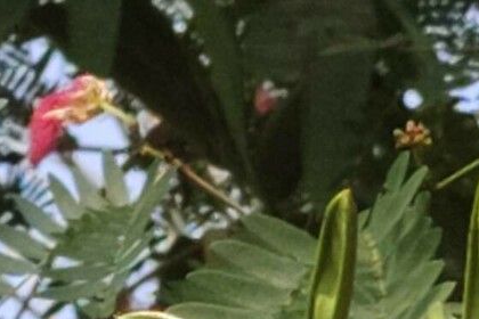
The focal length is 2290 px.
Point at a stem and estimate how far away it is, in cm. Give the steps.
Pixel: (172, 160)
Edge pixels: (102, 103), (242, 213)
Span in pixels = sqrt((242 - 102)^2 + (213 - 103)^2) = 178 px
Real span ≈ 5.8 cm
Distance = focal length * real span / span in pixels = 2290 * 5.8 / 178 = 74.6 cm
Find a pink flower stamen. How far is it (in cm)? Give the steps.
Pixel: (64, 113)
Edge pixels: (27, 154), (99, 80)
Span in pixels = sqrt((99 - 27)^2 + (154 - 80)^2) = 103 px
Real span ≈ 3.4 cm
Distance = focal length * real span / span in pixels = 2290 * 3.4 / 103 = 75.6 cm
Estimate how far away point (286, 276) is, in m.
0.656
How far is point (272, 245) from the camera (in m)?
0.665
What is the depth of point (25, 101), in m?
0.890
